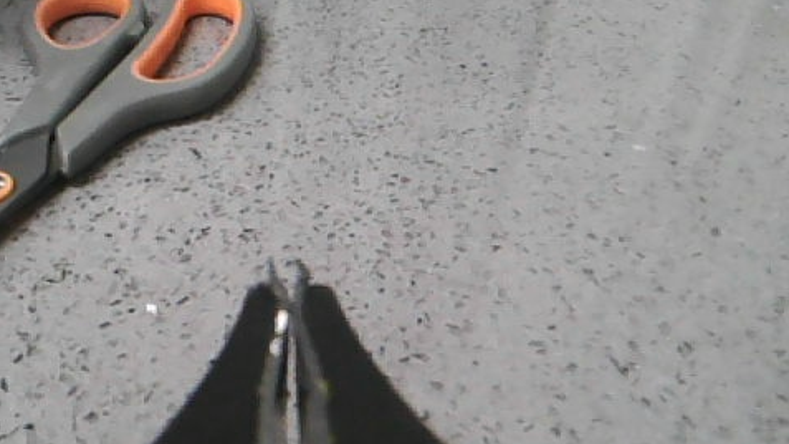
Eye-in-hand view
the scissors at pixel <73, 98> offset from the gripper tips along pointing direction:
116mm
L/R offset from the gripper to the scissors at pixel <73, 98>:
left by 61mm
